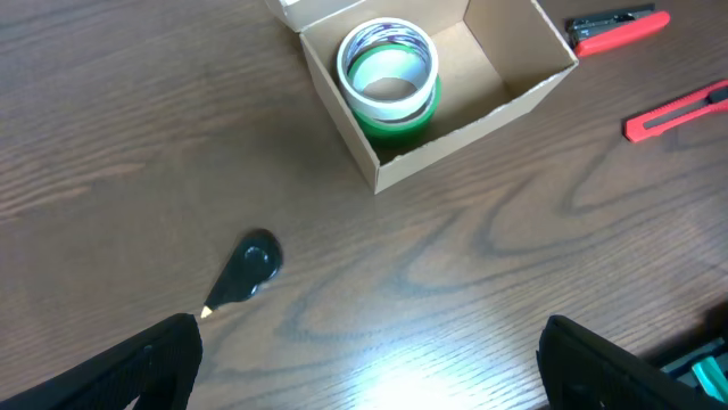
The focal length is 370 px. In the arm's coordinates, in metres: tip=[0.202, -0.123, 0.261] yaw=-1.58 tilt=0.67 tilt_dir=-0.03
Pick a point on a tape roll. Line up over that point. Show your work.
Tape roll: pixel (385, 30)
Where the gripper would land: (361, 298)
Gap right in the picture ≈ 0.019 m
Gap up in the picture ≈ 0.239 m
Picture right, in the arm's axes = (cos(yaw), sin(yaw)) = (cos(-1.58), sin(-1.58)) = (-0.009, -1.000)
Picture up, in the arm's axes = (-sin(yaw), cos(yaw)) = (1.000, -0.009)
Move = gap right · picture right + gap up · picture up = 0.019 · (-0.009, -1.000) + 0.239 · (1.000, -0.009) = (0.239, -0.021) m
Target = tip + move = (0.202, -0.123) + (0.239, -0.021) = (0.441, -0.144) m
Distance to move = √(0.239² + (-0.021)²) = 0.240 m
Lined up before the move (within 0.02 m)? 0.240 ≥ 0.02, so no
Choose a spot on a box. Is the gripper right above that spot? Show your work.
Box: pixel (506, 56)
Where the gripper would land: (361, 298)
Gap right in the picture ≈ 0.147 m
Gap up in the picture ≈ 0.243 m
Picture right, in the arm's axes = (cos(yaw), sin(yaw)) = (cos(-1.58), sin(-1.58)) = (-0.009, -1.000)
Picture up, in the arm's axes = (-sin(yaw), cos(yaw)) = (1.000, -0.009)
Move = gap right · picture right + gap up · picture up = 0.147 · (-0.009, -1.000) + 0.243 · (1.000, -0.009) = (0.242, -0.149) m
Target = tip + move = (0.202, -0.123) + (0.242, -0.149) = (0.444, -0.272) m
Distance to move = √(0.242² + (-0.149)²) = 0.284 m
Lined up (within 0.02 m)? 0.284 ≥ 0.02, so no
